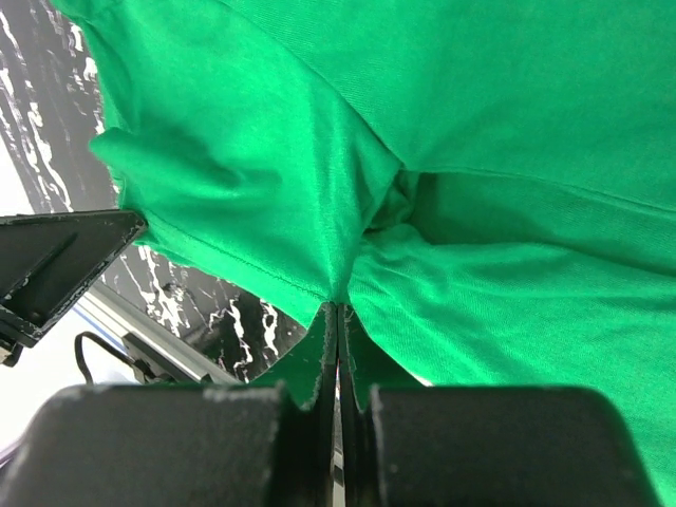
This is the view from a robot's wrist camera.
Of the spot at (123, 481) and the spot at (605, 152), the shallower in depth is the spot at (123, 481).
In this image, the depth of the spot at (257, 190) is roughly 0.19 m.
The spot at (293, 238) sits 0.19 m from the camera.
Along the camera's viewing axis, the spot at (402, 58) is 0.14 m out.
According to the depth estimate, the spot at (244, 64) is 0.18 m from the camera.
